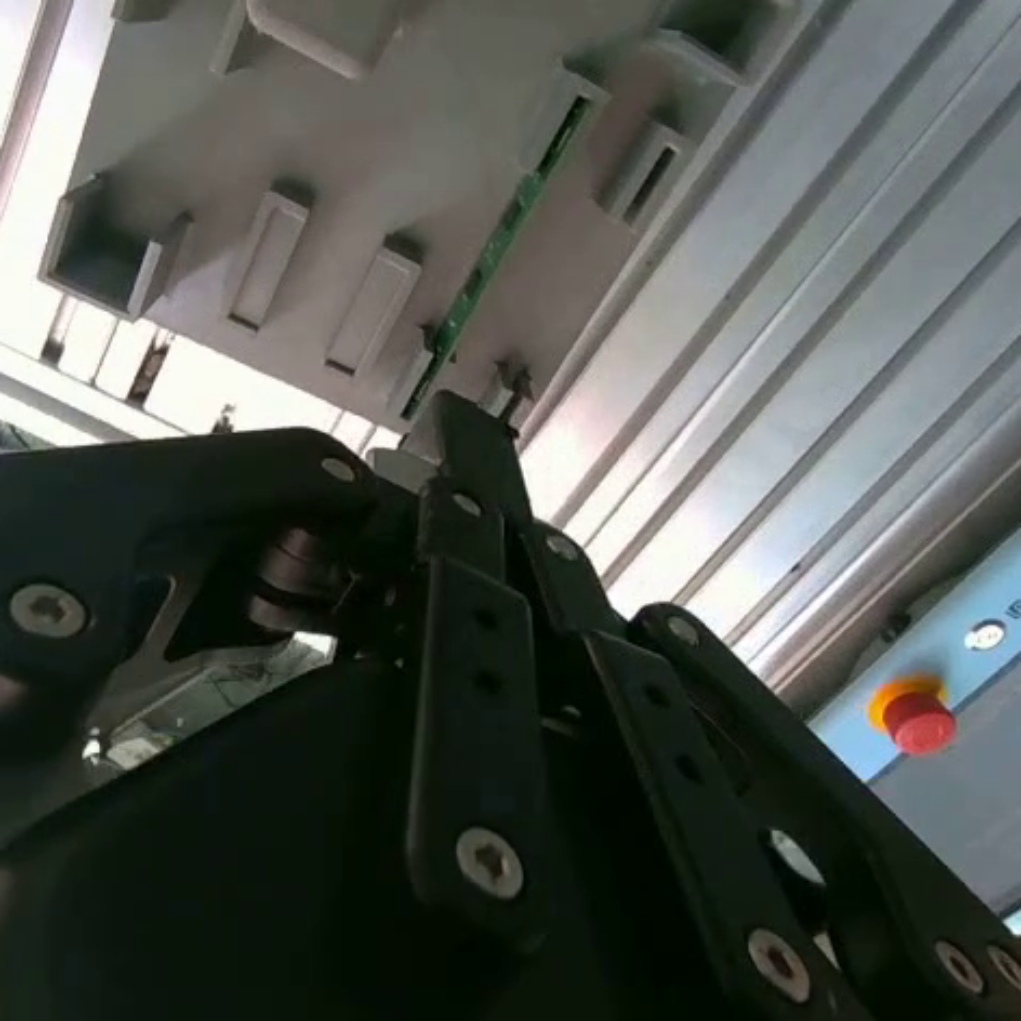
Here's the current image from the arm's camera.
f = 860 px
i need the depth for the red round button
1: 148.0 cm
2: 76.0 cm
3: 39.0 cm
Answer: 3
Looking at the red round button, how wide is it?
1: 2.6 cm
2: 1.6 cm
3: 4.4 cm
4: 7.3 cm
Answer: 1
